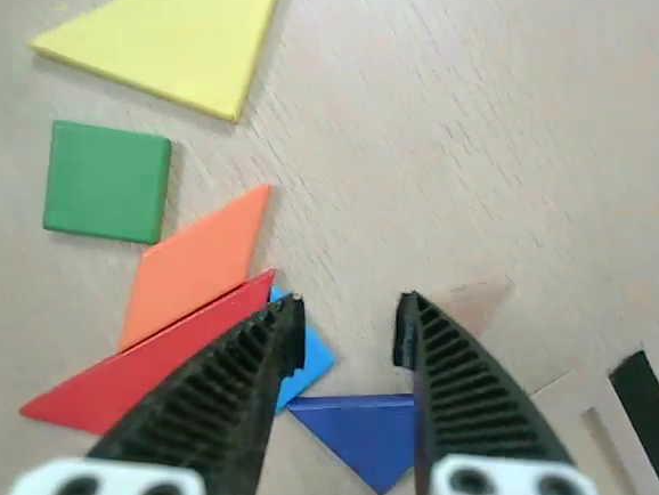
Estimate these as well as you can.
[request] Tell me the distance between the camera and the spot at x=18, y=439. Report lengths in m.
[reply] 0.185
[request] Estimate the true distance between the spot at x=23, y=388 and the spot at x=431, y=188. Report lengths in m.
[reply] 0.163
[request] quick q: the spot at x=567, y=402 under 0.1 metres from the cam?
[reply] No
